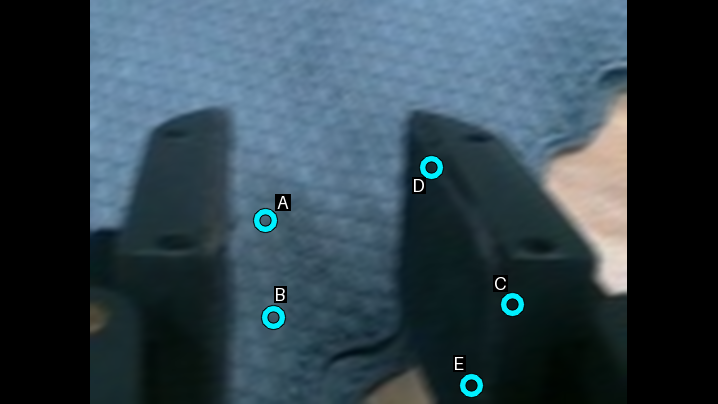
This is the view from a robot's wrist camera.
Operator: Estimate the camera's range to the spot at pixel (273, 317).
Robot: 109 mm.
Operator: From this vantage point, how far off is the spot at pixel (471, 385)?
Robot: Maybe 79 mm.
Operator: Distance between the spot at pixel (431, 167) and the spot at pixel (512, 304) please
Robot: roughly 21 mm
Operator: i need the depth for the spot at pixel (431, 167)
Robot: Maybe 91 mm.
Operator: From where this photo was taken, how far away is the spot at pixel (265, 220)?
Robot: Estimated at 116 mm.
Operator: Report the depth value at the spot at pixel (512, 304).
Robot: 75 mm from the camera.
